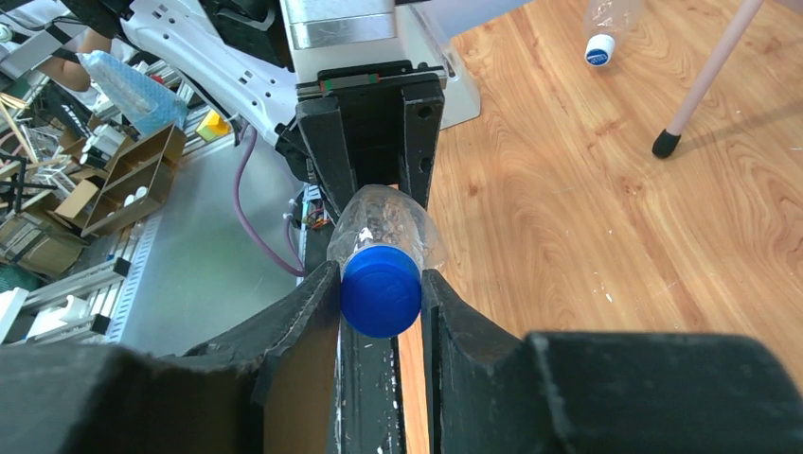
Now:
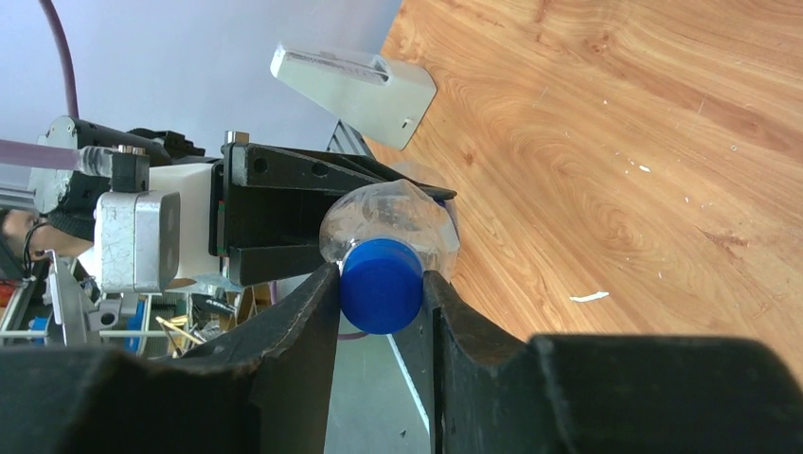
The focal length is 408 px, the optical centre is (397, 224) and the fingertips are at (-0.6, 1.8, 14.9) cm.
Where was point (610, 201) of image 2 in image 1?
[569, 303]
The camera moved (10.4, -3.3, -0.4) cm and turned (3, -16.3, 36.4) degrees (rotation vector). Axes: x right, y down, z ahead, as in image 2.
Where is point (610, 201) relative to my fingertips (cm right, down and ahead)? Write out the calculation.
In image 1: (569, 303)
Lens distortion: small
With the camera's turn undone = (569, 303) rotated by (-3, 16.3, -36.4) degrees = (748, 159)
Disparity in x = 748 - 610 = 138 px
Pixels from centre = 748 - 397 = 351 px
Depth = (focal length * move right - pixels from centre * move ahead) / disparity = (408 * 10.4 - 351 * (-0.4)) / 138 = (4243.2 - (-140.4)) / 138 = 4383.6 / 138 = 31.8 cm
Right of the camera ≈ 16.8 cm
Down from the camera ≈ -1.8 cm
Offset = (right, down, depth) - fingertips = (16.8, -1.8, 31.8) - (-0.6, 1.8, 14.9) = (17.4, -3.6, 16.9) cm
Would closing now pinch that exact spot? no
